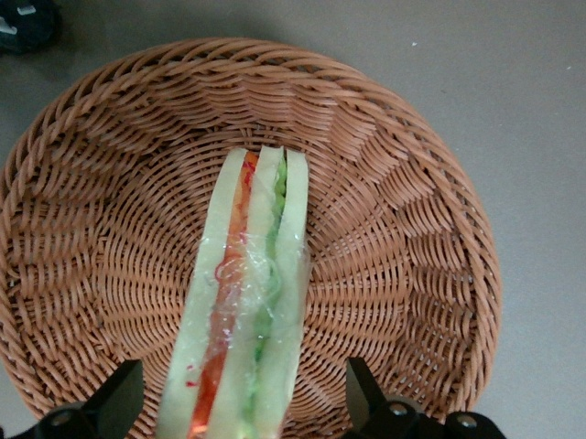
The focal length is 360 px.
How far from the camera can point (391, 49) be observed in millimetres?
212

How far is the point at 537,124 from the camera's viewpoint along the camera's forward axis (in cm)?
21.7

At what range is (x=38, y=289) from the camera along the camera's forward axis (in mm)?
221

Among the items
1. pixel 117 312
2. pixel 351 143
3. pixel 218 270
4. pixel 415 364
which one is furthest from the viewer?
pixel 117 312

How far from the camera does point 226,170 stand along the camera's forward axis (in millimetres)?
195

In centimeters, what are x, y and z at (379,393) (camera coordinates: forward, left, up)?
(11.6, -2.8, -5.6)

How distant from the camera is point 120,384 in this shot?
4.69 inches

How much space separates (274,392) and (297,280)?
0.049 m

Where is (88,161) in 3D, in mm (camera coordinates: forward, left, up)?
(204, 120, 36)

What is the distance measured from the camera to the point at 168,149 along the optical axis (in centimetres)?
22.2

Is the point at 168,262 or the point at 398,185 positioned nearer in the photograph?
the point at 398,185

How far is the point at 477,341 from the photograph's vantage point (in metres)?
0.190

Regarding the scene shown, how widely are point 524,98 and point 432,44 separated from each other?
0.065 meters

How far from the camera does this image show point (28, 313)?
8.63 inches

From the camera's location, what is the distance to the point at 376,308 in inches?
9.15

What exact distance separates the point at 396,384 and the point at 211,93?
0.213 meters

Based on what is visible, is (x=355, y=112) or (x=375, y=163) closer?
(x=355, y=112)

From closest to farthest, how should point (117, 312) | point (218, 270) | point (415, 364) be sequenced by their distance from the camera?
point (218, 270), point (415, 364), point (117, 312)

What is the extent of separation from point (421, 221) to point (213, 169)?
0.420ft

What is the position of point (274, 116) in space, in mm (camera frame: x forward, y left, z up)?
(203, 12, 61)

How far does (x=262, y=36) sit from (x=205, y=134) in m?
0.069

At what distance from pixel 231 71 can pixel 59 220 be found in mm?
140

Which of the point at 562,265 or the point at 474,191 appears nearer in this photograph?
the point at 474,191
